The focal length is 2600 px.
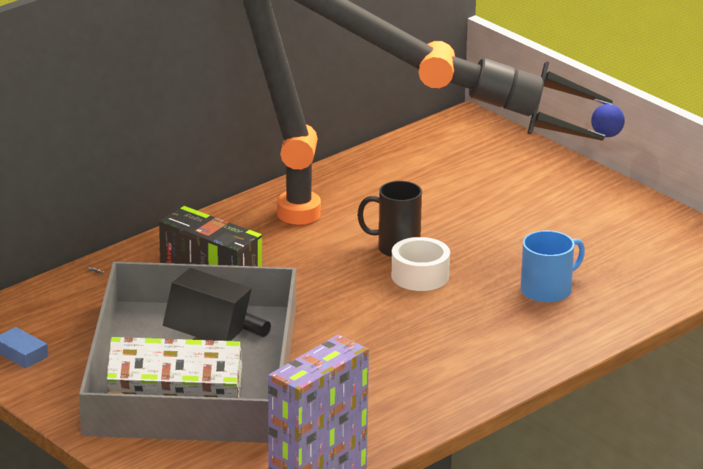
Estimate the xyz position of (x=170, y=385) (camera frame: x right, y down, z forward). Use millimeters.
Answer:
(-277, 231, 3974)

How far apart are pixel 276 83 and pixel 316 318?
0.43 m

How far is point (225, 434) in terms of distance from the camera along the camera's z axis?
3929 mm

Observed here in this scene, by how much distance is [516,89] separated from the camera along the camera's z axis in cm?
434.8

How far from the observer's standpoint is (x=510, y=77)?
14.265 ft

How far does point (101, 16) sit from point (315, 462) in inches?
35.94

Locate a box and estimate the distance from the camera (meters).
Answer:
(22, 347), 4.111 meters

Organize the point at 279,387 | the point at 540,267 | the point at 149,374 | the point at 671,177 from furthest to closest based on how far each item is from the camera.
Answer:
1. the point at 671,177
2. the point at 540,267
3. the point at 149,374
4. the point at 279,387

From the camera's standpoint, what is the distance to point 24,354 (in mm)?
4094

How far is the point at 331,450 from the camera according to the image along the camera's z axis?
3790mm

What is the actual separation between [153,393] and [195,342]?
103 millimetres

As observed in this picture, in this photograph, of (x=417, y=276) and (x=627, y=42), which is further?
(x=627, y=42)

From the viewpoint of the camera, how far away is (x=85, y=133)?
170.33 inches

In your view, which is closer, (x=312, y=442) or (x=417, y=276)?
(x=312, y=442)

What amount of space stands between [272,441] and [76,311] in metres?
0.62

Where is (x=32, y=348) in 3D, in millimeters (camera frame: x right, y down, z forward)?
(-504, 180, 4110)

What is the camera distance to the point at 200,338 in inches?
162.87

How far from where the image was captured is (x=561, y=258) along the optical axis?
14.000 feet
